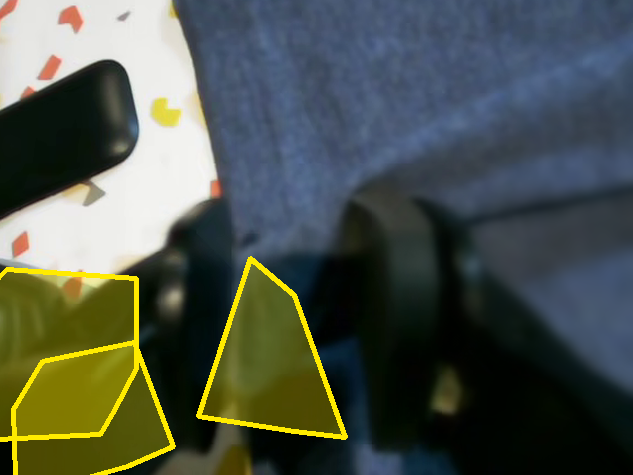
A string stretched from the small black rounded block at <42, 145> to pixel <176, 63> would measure 5.3cm.
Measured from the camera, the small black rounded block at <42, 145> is 19.6cm away.
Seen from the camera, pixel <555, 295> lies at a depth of 12.0cm.
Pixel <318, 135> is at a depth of 14.7cm.
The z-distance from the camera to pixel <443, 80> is 14.9cm.
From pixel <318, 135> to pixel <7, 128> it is 12.0cm.
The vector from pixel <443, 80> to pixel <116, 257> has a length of 10.3cm.
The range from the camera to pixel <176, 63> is 18.6cm.
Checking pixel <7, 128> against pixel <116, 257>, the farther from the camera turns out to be pixel <7, 128>.
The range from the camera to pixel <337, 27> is 16.4cm.
